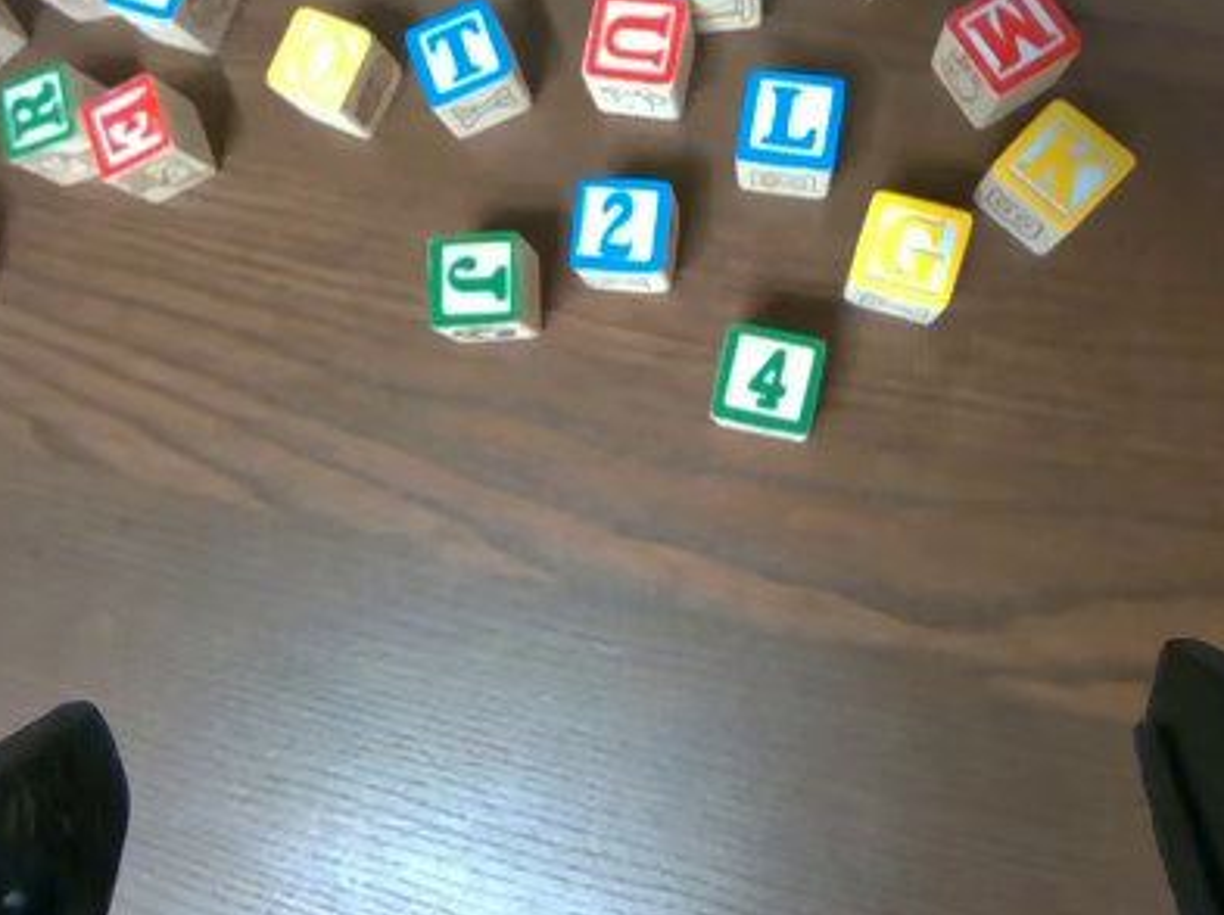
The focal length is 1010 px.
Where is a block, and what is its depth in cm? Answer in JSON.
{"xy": [789, 122], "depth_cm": 31.3}
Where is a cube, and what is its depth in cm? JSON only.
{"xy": [1060, 169], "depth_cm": 29.8}
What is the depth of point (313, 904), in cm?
34.1
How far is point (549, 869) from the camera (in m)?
0.329
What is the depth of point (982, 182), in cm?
33.1
